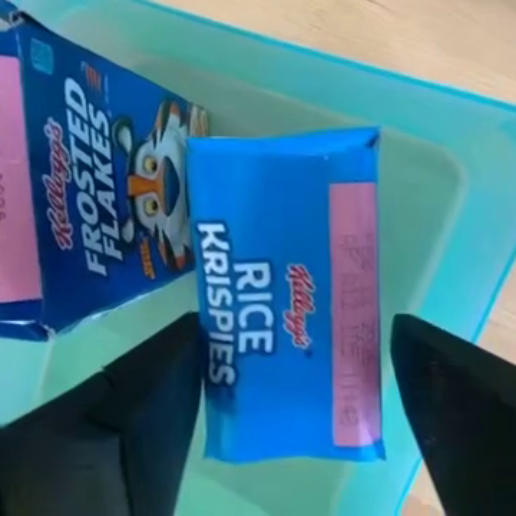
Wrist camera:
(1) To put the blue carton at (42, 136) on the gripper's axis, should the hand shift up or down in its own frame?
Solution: up
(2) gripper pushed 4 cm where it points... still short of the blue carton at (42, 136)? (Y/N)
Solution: N
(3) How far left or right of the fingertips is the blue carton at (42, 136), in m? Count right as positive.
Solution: -0.062
